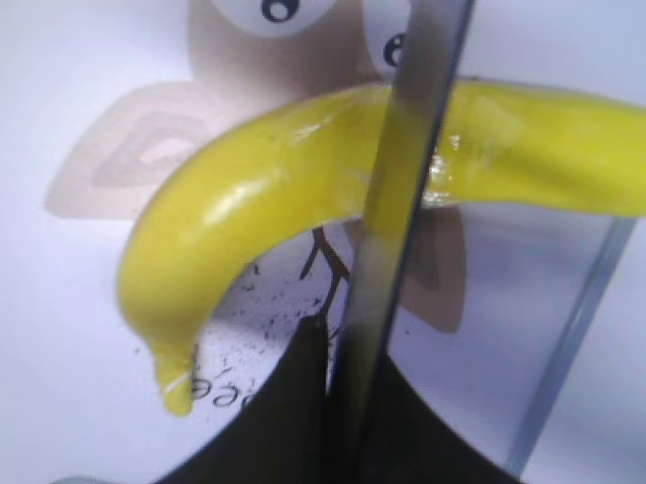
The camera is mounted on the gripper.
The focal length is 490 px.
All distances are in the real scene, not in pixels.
[request] distance between the spot at x=312, y=283 and the spot at x=7, y=435? Round it. Say it as you would aloud.
[reply] Twelve centimetres
[request] Let me check the distance from the spot at x=179, y=253 to the spot at x=599, y=434. Round it. Say it as you would aloud.
[reply] Seventeen centimetres
[request] I want the one farther from the camera, the spot at x=179, y=253 or the spot at x=312, y=283.
[reply] The spot at x=312, y=283
